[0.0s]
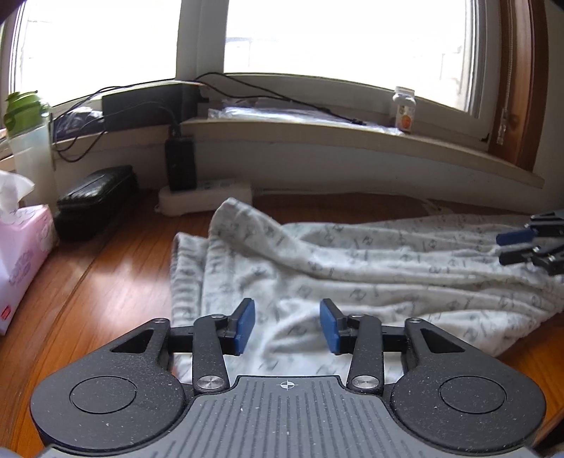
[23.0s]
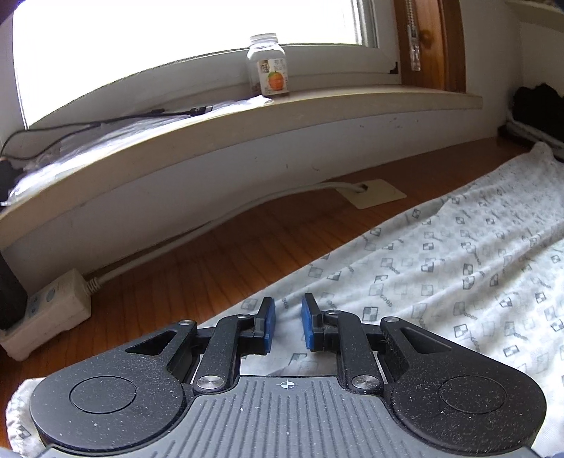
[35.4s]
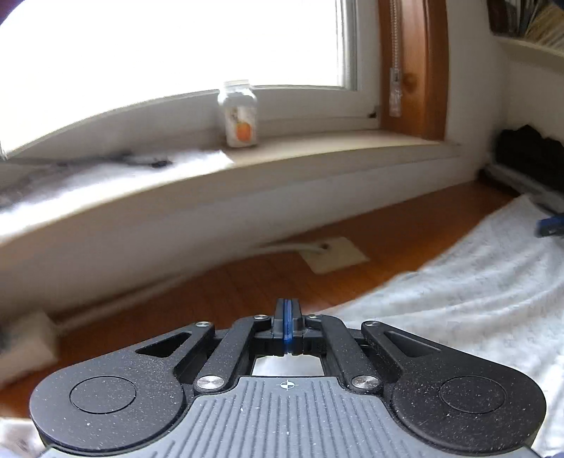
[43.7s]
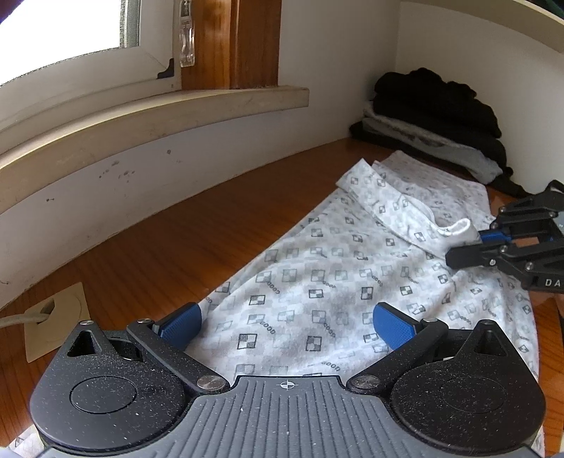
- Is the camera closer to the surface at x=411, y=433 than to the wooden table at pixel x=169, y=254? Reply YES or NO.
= YES
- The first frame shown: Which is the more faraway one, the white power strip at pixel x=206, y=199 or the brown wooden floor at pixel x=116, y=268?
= white power strip
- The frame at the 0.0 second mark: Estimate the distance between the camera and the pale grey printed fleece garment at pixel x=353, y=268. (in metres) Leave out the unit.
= 0.229
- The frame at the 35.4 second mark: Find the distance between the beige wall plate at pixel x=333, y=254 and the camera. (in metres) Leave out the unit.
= 0.301
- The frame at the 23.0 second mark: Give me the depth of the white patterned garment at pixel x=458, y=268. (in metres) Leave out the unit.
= 0.161
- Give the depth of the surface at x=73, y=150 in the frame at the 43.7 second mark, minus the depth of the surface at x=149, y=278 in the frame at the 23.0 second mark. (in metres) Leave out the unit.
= -0.086
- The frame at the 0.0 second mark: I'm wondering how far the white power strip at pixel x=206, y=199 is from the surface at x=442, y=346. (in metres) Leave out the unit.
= 0.309
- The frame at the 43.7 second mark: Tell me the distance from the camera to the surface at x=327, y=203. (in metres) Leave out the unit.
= 0.272
